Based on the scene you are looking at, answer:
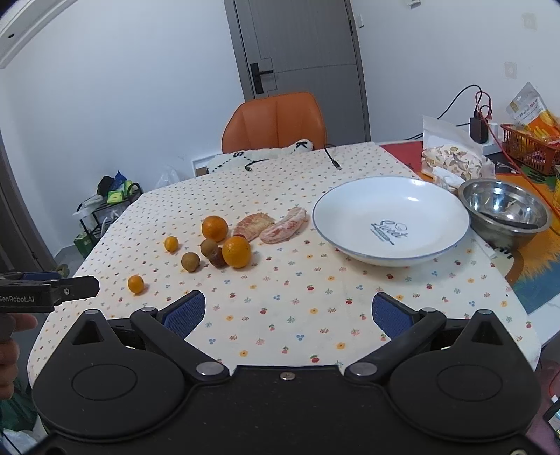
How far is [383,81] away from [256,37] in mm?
907

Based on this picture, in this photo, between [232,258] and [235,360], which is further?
[232,258]

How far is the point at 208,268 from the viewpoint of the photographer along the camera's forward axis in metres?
0.341

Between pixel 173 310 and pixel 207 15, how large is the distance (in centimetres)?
201.3

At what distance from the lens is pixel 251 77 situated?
1.587 meters

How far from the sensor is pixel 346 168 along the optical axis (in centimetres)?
56.0

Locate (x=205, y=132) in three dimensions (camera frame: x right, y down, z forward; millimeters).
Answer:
(-603, -720, 1764)

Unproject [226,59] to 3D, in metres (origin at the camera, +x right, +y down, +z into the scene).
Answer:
(-0.430, -1.192, 1.502)

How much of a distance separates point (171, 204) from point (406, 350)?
1.996 feet

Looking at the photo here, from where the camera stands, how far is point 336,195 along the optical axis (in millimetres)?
381

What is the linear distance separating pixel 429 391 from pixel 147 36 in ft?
7.154

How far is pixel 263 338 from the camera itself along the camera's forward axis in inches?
9.21

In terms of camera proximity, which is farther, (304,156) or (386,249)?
(304,156)

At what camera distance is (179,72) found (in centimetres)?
149.7

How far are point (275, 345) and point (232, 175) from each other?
20.59 inches

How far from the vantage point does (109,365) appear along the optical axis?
48mm

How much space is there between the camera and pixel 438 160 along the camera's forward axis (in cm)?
42.3

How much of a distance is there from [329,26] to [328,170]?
1592 millimetres

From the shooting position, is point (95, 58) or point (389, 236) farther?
point (95, 58)

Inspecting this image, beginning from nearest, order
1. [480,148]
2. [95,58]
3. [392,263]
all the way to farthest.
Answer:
[392,263] < [480,148] < [95,58]

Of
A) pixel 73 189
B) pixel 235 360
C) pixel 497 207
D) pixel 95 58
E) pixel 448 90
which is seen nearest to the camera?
pixel 235 360

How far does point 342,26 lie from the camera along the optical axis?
142.7 centimetres

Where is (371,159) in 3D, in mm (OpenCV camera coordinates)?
(199, -171, 587)
